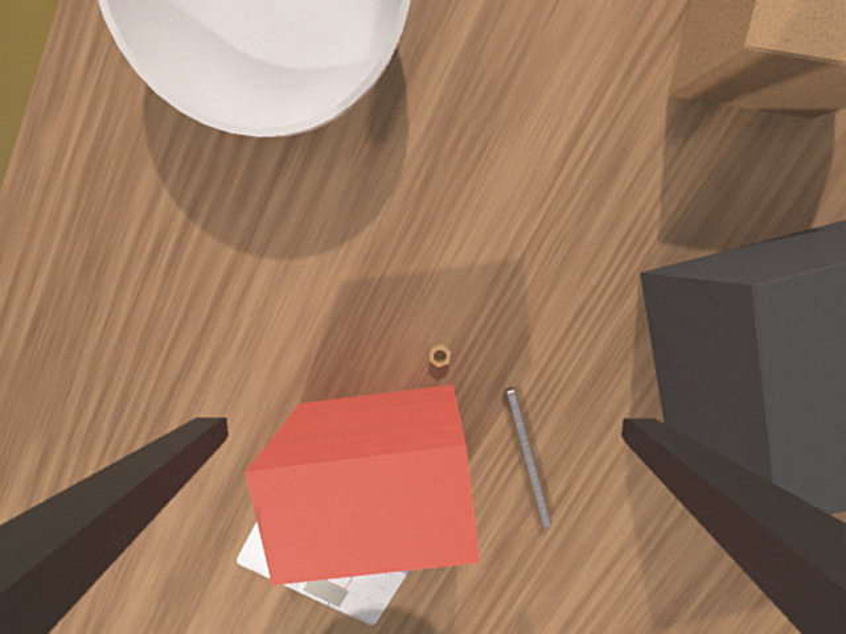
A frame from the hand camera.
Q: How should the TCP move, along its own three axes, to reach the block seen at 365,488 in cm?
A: left by 2.1, down by 3.6, forward by 2.4
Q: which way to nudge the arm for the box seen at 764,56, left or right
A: right
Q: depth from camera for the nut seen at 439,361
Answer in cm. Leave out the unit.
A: 18.6
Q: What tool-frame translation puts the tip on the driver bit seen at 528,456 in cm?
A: right by 5.2, down by 5.6, forward by 7.8
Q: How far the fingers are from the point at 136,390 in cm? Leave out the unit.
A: 17.0
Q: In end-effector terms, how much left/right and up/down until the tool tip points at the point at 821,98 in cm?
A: right by 15.7, up by 10.6
